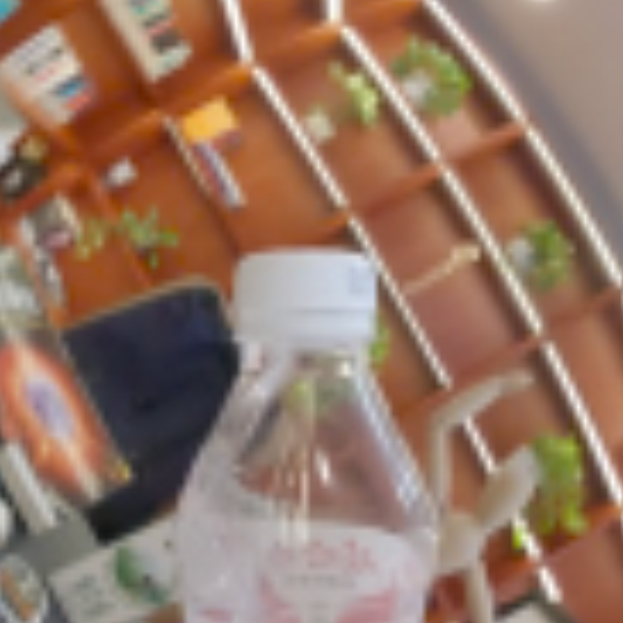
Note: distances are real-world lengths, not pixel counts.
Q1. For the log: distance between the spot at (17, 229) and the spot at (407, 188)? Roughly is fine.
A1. 1.6 metres

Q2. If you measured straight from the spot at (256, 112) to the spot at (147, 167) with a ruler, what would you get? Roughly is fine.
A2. 0.5 metres

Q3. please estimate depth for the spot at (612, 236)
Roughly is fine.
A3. 2.4 metres

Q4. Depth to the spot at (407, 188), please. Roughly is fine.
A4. 2.4 metres

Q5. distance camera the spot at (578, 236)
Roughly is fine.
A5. 2.5 metres

